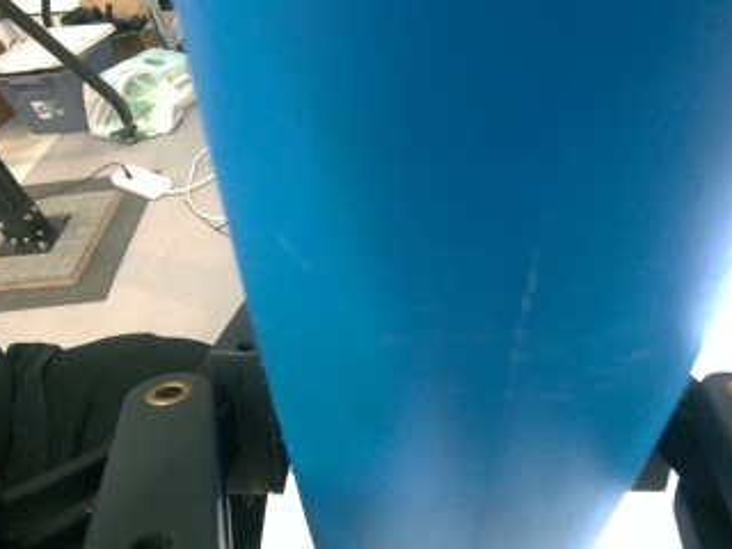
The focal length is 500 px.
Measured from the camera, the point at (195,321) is 5 ft away.
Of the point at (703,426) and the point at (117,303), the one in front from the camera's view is the point at (703,426).
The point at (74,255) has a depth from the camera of 7 ft.
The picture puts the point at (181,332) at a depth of 5 ft.
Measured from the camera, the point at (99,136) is 10 ft away.
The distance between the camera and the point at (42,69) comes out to 10 ft.
